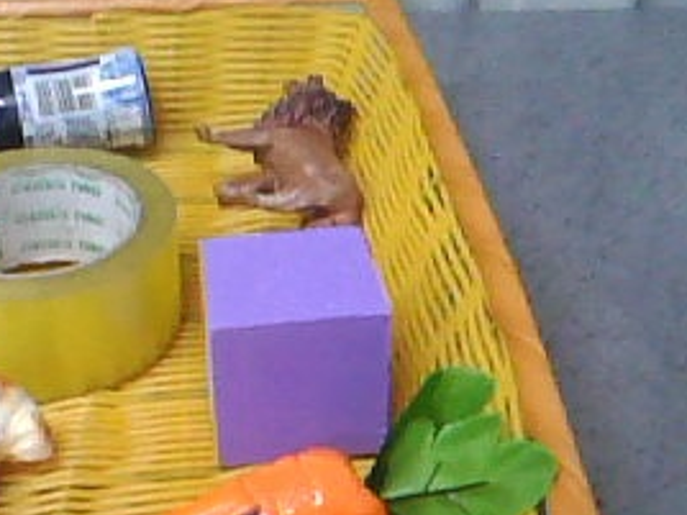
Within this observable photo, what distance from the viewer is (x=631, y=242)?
0.59m

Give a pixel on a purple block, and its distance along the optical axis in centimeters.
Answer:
[296,342], 41.1 centimeters

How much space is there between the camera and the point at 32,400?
1.397ft

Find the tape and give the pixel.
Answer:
[37,270]

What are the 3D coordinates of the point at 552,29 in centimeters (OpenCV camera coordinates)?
(12.2, -13.5, 77.7)

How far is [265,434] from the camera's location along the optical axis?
1.409 ft

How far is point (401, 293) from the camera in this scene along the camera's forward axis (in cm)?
49.7

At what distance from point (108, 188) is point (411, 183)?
12.3 cm

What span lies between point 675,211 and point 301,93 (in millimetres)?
182

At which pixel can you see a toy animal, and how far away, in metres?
(283,155), 0.566 metres

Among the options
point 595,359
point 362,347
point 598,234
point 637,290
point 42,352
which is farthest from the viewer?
point 598,234

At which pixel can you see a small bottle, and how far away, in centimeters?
[65, 101], 57.8 centimeters

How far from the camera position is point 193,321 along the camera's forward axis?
513 mm

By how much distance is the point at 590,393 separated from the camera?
19.72 inches

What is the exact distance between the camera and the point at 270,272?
433 mm

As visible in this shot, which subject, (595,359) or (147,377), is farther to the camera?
(595,359)

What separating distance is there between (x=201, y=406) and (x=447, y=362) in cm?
9.6

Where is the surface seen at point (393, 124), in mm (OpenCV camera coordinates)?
(22, -58, 564)

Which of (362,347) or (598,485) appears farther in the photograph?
(598,485)

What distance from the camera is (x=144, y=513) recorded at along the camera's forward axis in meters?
0.41

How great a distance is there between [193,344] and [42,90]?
6.21 inches
